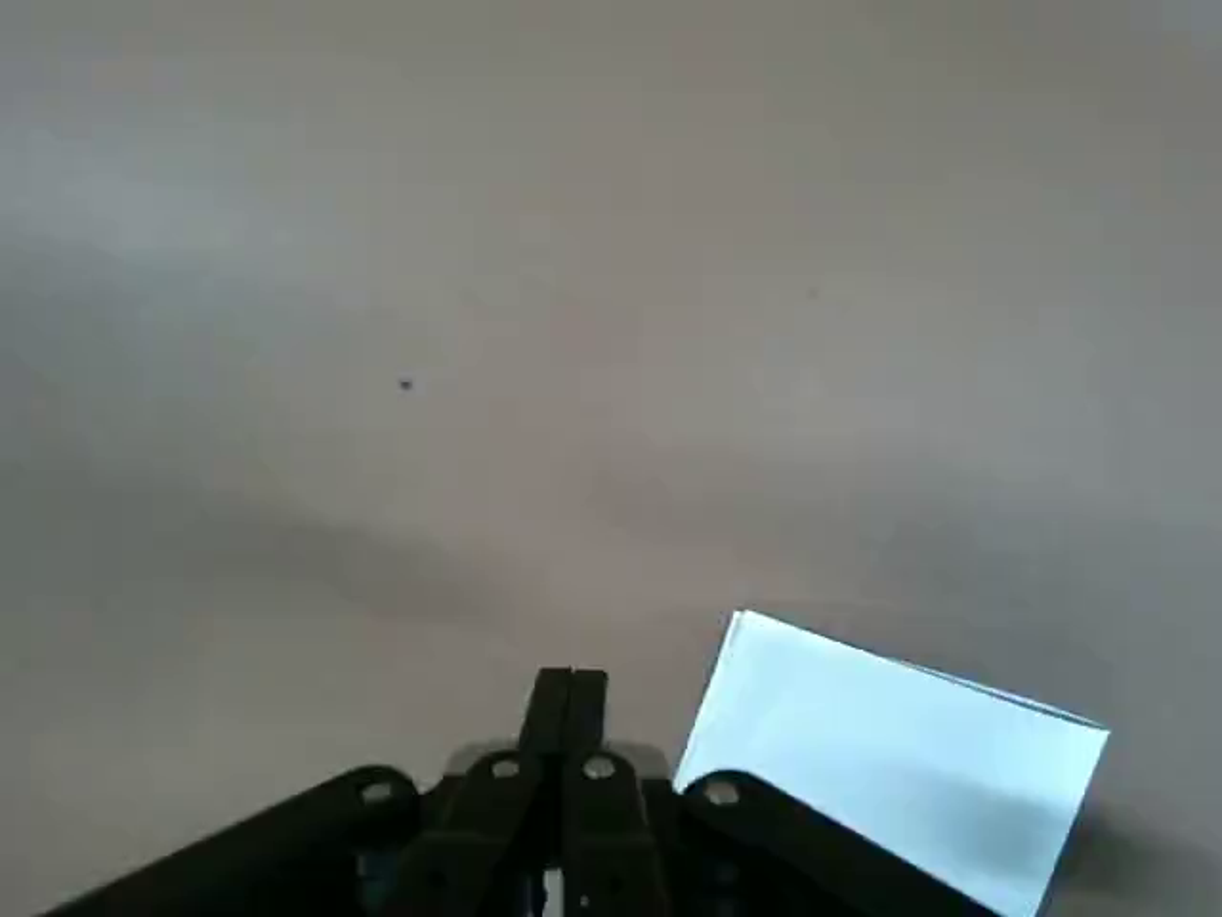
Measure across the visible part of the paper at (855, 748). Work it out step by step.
True size ≈ 14.7 cm
Edges: (706, 694), (1070, 827)
Size in the image = √((1070 − 706)² + (827 − 694)²) = 388 px
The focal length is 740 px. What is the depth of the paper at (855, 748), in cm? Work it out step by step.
Depth = focal length × true size ÷ size in the image = 740 × 14.7 ÷ 388 = 28.0 cm
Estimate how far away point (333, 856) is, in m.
0.09
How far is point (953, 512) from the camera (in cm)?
26.2
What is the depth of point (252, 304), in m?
0.24
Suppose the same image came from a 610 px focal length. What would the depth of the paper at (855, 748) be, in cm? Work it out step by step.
Depth = focal length × true size ÷ size in the image = 610 × 14.7 ÷ 388 = 23.1 cm
